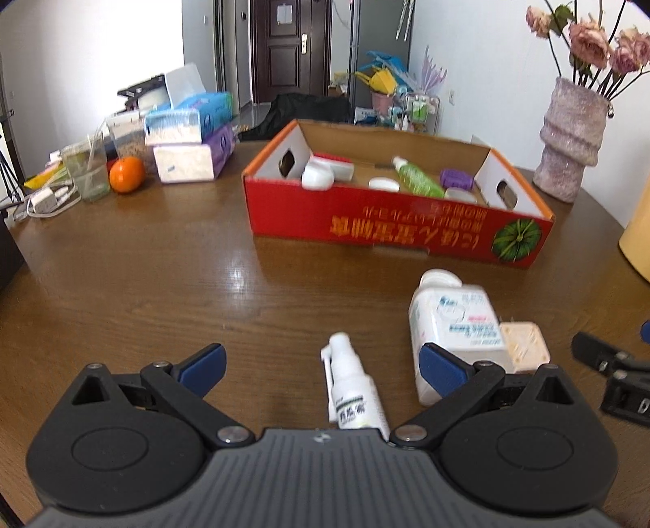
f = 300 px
The estimated depth of the adjacent white bottle at (451, 325) from the camera is 18.7cm.
The depth gap between pixel (292, 379) and the farther pixel (541, 282) is 7.8cm.
Measured from the camera, the closer of pixel (121, 334) and the spray bottle at (354, 396) is the spray bottle at (354, 396).
In this image, the depth of the bench at (163, 284) is roughly 26.7cm.
The actual distance between the spray bottle at (354, 396) and the bench at (163, 284) is close to 20.9cm.
Comparing how far pixel (163, 36) and pixel (117, 230) are from the camera, the farther is pixel (163, 36).
